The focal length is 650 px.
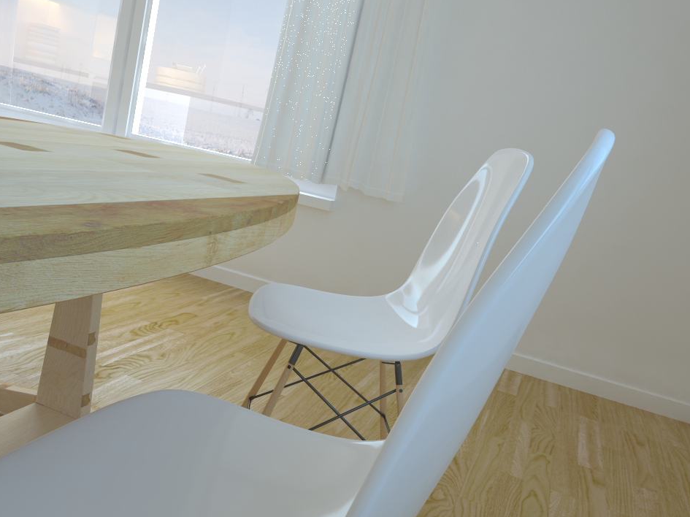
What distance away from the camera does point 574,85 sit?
2.65 meters

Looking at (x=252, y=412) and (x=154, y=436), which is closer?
(x=154, y=436)

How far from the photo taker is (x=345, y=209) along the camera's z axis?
305 cm

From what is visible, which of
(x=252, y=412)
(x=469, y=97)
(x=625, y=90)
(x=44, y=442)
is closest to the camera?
(x=44, y=442)

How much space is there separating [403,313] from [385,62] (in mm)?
1627

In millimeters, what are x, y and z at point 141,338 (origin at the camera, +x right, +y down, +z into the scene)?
(-733, 286, 2354)

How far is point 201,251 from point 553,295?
2.26 meters

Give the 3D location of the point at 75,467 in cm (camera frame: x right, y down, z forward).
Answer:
(-28, 22, 69)

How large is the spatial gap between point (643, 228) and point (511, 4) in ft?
3.57

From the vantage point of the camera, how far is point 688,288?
2.60 metres

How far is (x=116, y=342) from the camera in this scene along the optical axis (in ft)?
7.45

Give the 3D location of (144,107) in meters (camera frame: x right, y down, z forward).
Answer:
(-1.09, -0.82, 3.47)

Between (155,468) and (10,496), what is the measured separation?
157mm

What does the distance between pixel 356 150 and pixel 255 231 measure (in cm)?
197

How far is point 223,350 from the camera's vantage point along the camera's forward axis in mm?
2399

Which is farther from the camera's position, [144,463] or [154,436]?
[154,436]

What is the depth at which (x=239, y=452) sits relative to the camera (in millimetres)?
804

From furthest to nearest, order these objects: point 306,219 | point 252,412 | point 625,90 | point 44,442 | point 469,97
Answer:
1. point 306,219
2. point 469,97
3. point 625,90
4. point 252,412
5. point 44,442

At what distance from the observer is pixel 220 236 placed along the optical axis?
2.73 feet

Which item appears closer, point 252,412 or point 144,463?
point 144,463

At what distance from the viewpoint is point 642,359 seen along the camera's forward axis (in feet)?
8.82

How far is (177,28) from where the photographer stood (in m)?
3.35

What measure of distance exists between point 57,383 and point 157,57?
2.35 m
